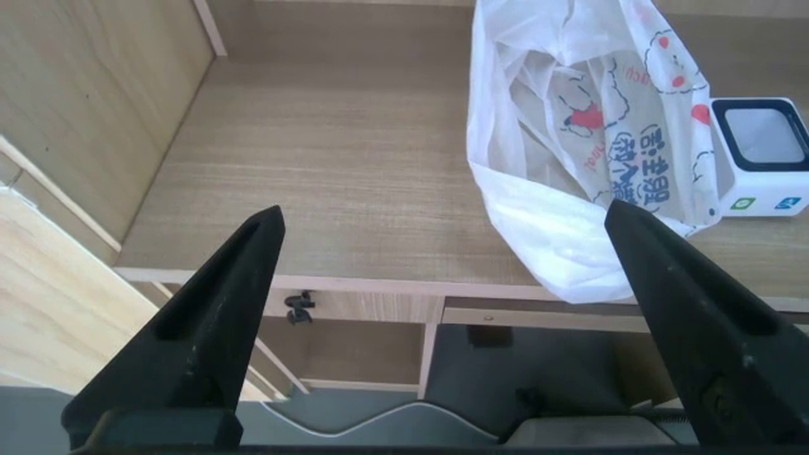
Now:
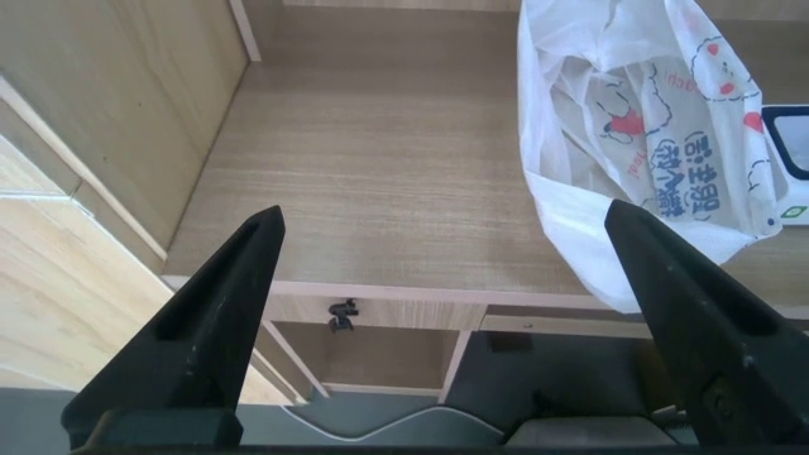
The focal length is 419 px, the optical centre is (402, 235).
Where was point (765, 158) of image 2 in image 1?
[709, 149]
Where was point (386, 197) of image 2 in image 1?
[342, 190]
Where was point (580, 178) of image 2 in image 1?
[537, 171]
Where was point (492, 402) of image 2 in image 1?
[471, 397]
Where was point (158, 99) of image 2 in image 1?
[110, 91]
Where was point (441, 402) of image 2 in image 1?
[420, 398]
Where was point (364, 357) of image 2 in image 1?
[343, 352]
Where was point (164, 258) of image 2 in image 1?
[119, 251]
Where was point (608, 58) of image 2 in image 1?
[571, 53]
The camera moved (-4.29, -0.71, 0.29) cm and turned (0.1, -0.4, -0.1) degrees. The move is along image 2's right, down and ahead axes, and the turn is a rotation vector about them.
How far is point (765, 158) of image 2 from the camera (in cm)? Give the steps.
Match in image 1: (709, 149)
Lens distortion: small
Corrected for the turn = (709, 149) rotated by (-0.1, 0.4, 0.1) degrees = (714, 150)
Parallax in x = 714 - 765 = -51 px
Pixels from centre = 714 - 402 = 312 px
Depth = (focal length * move right - pixels from centre * move ahead) / parallax = (419 * (-4.29) - 312 * 0.29) / (-51) = (-1797.51 - 90.48) / (-51) = -1887.99 / (-51) = 37.0 cm
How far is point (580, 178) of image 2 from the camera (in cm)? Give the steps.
Match in image 1: (537, 171)
Lens distortion: small
Corrected for the turn = (537, 171) rotated by (-0.1, 0.4, 0.1) degrees = (540, 172)
Parallax in x = 540 - 580 = -40 px
Pixels from centre = 540 - 402 = 138 px
Depth = (focal length * move right - pixels from centre * move ahead) / parallax = (419 * (-4.29) - 138 * 0.29) / (-40) = (-1797.51 - 40.02) / (-40) = -1837.53 / (-40) = 45.9 cm
